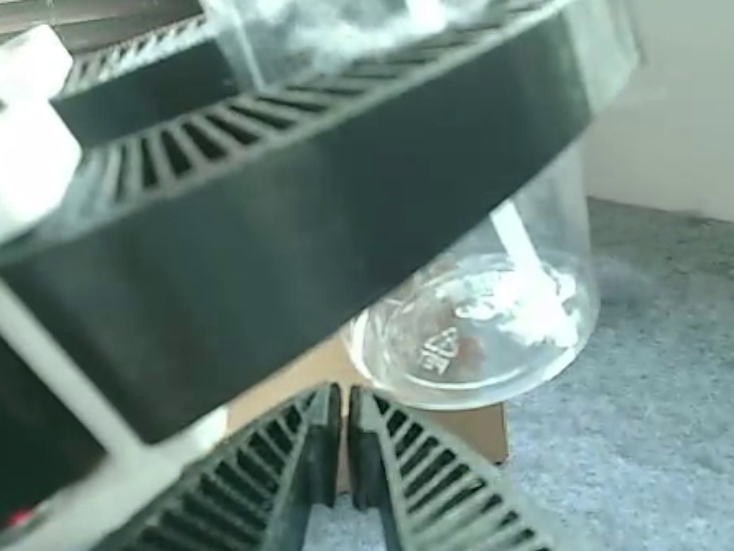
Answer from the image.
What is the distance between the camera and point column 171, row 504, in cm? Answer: 9.4 centimeters or so.
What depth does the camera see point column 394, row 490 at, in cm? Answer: Close to 9.9 centimeters.
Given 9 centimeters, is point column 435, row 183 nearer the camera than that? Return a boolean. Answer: true
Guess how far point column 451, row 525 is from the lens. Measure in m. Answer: That's 0.090 meters.
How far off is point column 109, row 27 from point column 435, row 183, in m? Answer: Roughly 0.704 meters in a straight line.
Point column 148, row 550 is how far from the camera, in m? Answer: It's about 0.087 meters away.
